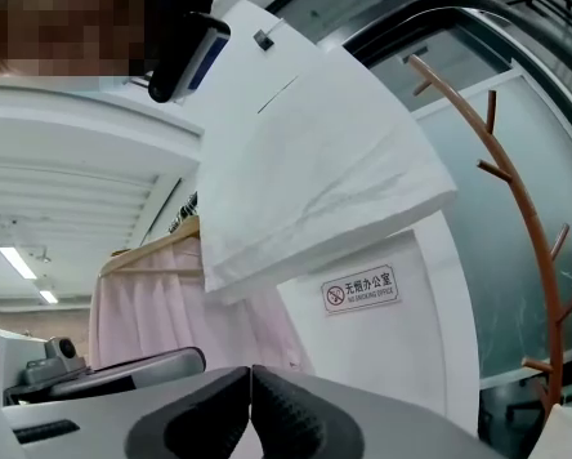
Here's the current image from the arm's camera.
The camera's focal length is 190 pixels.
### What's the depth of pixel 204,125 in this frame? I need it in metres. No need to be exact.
1.4 m.

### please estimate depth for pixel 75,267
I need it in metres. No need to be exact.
2.1 m.

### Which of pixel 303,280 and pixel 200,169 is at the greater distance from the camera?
Pixel 200,169.

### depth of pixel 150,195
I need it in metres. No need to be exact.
1.8 m.

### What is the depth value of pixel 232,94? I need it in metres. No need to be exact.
1.2 m.

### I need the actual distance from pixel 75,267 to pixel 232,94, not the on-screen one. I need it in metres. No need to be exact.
3.6 m.

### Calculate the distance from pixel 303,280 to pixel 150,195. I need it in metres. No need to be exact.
2.0 m.

